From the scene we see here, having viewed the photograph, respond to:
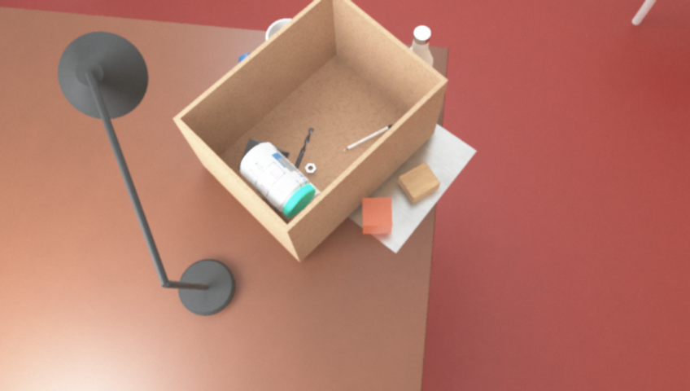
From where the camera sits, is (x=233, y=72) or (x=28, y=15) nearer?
(x=233, y=72)

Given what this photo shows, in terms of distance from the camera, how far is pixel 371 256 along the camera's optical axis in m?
1.189

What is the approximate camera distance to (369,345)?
1130 mm

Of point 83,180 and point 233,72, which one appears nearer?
point 233,72

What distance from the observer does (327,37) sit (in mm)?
1257

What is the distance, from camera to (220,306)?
1145 millimetres

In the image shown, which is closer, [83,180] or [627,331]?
[83,180]

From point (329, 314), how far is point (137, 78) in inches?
21.83

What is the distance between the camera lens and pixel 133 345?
114.2 centimetres

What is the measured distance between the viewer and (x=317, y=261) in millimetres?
1188

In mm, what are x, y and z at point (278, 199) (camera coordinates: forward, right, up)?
(1009, -113, -8)

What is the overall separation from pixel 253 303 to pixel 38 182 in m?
0.541

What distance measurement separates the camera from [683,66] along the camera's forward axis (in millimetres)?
2098

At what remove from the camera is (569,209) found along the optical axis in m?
1.931

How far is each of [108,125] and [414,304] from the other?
0.644 m

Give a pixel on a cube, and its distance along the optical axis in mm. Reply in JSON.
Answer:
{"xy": [377, 215], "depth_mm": 1157}

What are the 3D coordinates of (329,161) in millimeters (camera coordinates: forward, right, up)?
(1257, -32, 72)

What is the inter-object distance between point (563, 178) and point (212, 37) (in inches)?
48.56
